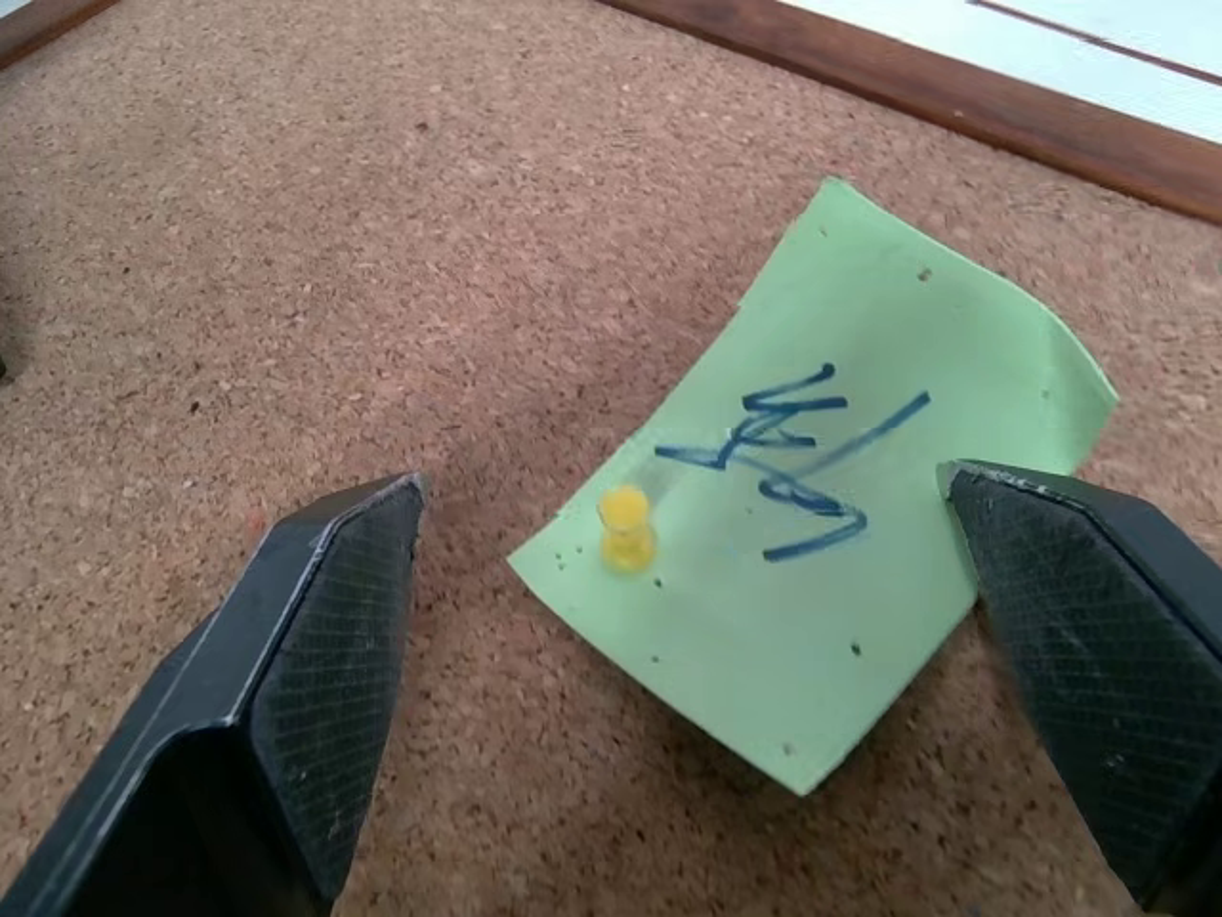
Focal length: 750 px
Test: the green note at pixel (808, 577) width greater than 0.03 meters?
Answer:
Yes
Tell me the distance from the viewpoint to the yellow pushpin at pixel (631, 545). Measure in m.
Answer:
Around 0.104 meters
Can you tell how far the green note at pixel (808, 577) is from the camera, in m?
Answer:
Around 0.102 meters
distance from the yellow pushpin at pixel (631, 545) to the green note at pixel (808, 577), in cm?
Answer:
Around 2.5 centimeters
